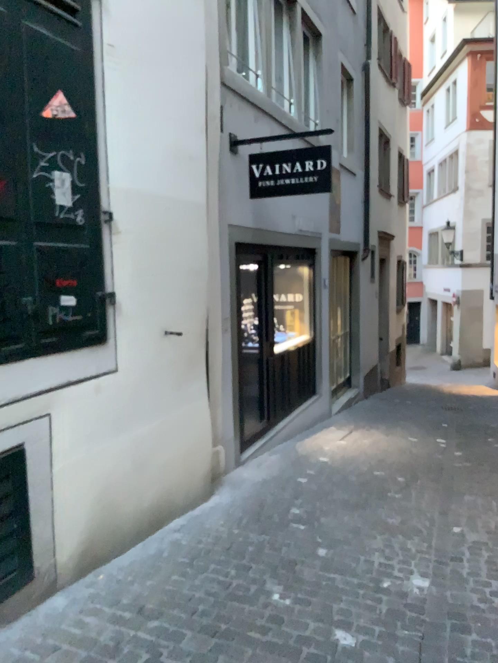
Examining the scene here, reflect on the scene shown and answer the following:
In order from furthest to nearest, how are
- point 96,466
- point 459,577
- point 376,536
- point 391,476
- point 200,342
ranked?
point 391,476
point 200,342
point 376,536
point 459,577
point 96,466

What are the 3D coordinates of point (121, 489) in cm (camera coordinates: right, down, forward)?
(-70, 93, 313)

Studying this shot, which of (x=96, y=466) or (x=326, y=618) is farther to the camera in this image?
(x=96, y=466)

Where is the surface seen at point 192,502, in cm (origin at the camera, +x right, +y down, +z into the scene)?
(-40, 129, 404)

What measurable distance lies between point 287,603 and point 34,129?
2.47 meters

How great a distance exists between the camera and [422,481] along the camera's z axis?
4.86 meters

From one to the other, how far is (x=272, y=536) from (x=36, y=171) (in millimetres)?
2498

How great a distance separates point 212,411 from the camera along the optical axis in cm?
474

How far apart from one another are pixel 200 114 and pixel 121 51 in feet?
2.93

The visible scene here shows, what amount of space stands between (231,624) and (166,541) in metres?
0.96

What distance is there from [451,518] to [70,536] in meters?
2.70

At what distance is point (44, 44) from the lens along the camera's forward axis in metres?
2.46

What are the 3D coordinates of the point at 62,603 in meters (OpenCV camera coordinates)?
(-0.85, 1.28, 2.56)

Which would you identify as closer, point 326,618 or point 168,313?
point 326,618

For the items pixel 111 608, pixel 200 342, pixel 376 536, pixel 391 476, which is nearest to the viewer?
pixel 111 608

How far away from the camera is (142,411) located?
329 centimetres

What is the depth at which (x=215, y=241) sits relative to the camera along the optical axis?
15.2ft

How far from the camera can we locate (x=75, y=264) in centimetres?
270

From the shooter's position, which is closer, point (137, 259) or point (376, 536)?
point (137, 259)

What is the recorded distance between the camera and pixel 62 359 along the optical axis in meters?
2.64

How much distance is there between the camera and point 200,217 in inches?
153

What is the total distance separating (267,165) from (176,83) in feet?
5.16

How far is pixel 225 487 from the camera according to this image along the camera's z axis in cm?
448
